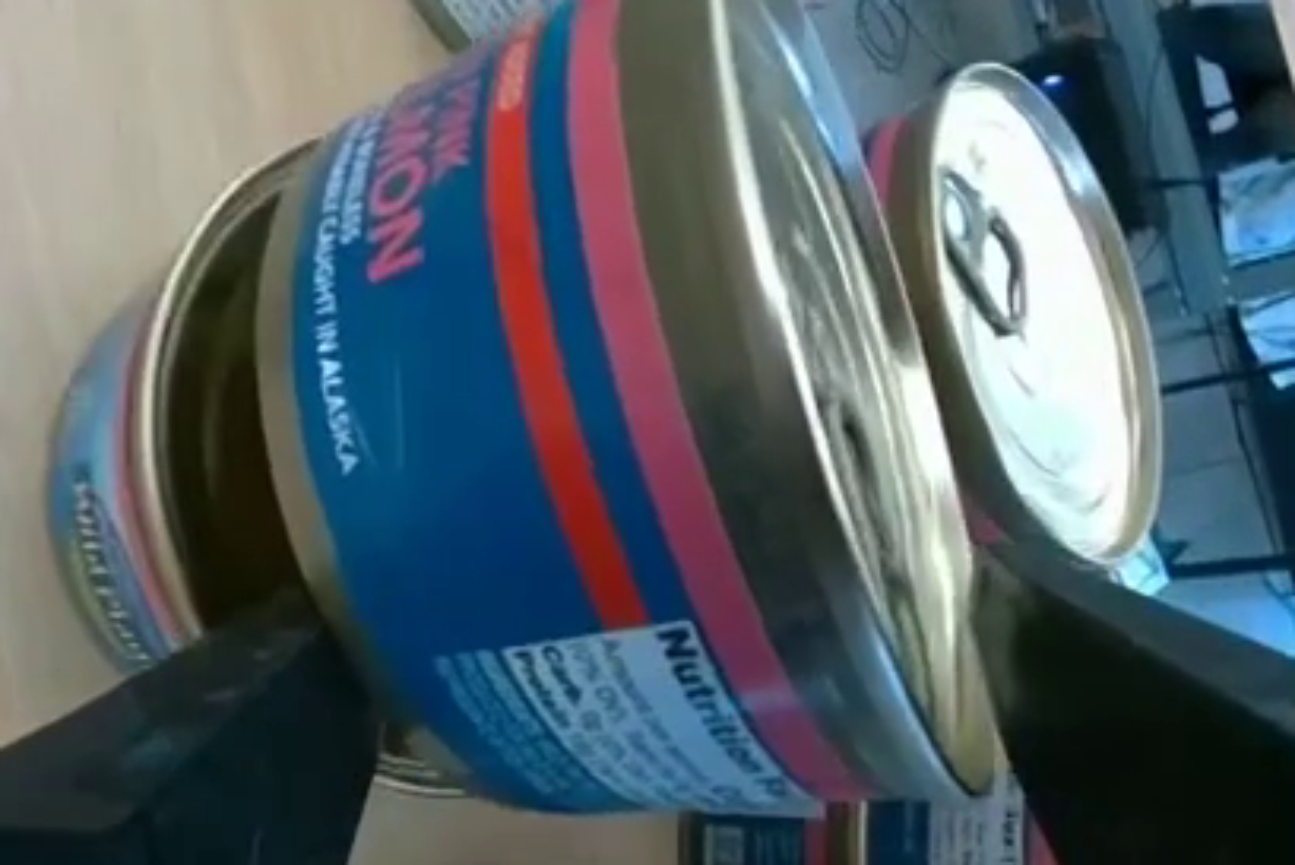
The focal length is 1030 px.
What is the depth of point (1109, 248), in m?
0.20
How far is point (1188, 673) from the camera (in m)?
0.07
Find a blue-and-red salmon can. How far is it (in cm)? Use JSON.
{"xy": [615, 483], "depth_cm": 7.5}
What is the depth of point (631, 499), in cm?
7.5
